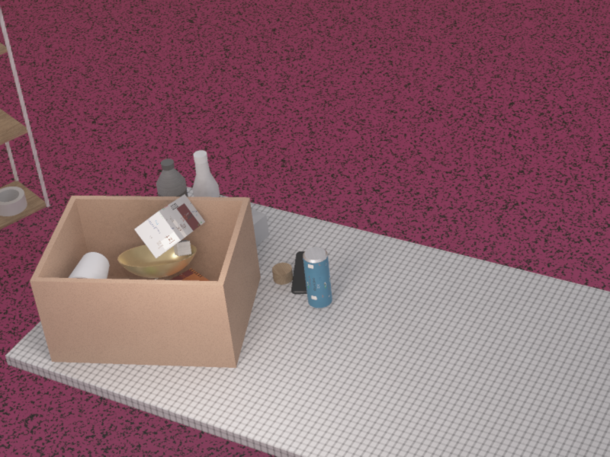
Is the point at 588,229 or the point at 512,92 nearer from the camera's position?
the point at 588,229

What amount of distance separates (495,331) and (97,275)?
2.735 ft

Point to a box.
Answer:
(169, 225)

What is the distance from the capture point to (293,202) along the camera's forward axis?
4454 mm

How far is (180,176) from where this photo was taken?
10.078 ft

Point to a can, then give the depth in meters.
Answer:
[317, 277], 2.811 meters

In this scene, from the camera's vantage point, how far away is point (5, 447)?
143.00 inches

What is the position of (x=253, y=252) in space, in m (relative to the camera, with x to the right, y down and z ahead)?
(-0.113, 0.053, 2.892)

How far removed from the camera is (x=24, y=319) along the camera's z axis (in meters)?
4.075

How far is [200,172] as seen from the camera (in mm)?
2992

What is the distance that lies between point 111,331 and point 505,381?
0.809 metres

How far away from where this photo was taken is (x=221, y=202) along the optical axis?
2.847m

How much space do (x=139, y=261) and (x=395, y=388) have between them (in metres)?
0.637

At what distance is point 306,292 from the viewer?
9.539ft

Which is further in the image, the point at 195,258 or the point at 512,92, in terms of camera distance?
the point at 512,92

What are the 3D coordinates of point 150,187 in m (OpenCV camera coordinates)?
(-0.537, -0.142, 4.601)

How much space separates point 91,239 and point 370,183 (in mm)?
1700

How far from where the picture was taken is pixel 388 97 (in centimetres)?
494.6

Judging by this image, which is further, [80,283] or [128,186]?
[128,186]
